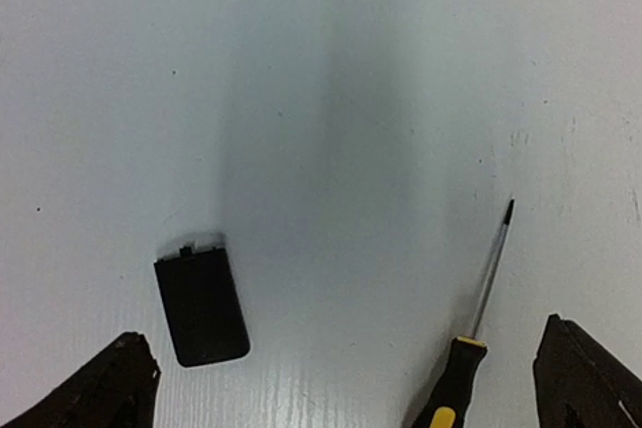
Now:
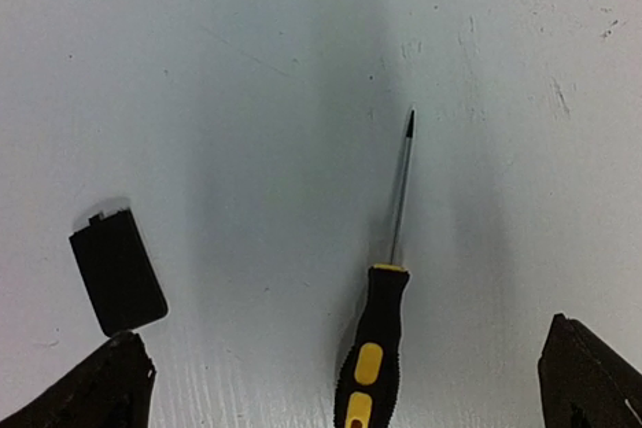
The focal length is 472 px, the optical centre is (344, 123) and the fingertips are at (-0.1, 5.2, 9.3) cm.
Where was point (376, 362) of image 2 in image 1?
[448, 424]
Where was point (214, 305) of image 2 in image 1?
[298, 351]
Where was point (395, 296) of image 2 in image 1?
[471, 368]
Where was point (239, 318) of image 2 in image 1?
[321, 367]
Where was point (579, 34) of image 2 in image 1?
out of view
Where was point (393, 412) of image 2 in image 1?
out of view
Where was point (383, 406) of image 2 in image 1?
out of view
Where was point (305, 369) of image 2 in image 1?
[377, 422]
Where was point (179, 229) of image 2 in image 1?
[274, 275]
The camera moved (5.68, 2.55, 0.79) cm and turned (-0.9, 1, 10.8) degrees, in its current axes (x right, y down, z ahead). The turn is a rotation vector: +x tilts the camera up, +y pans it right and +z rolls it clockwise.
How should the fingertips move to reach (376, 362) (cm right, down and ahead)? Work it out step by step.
In image 1: (448, 424)
Lens distortion: too large to triangulate
Depth ≈ 17.9 cm
Right of the camera ≈ 1.4 cm
Down from the camera ≈ 9.9 cm
From the fingertips = (right, down, depth) − fingertips = (1.4, 9.9, 17.9) − (-0.1, 5.2, 9.3) = (1.5, 4.7, 8.6) cm
Between the fingers? no
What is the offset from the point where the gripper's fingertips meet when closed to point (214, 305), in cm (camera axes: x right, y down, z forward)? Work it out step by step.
In image 1: (298, 351)
Lens distortion: too large to triangulate
Depth ≈ 20.7 cm
Right of the camera ≈ -6.1 cm
Down from the camera ≈ 8.6 cm
From the fingertips = (right, down, depth) − fingertips = (-6.1, 8.6, 20.7) − (-0.1, 5.2, 9.3) = (-6.0, 3.4, 11.4) cm
Between the fingers? no
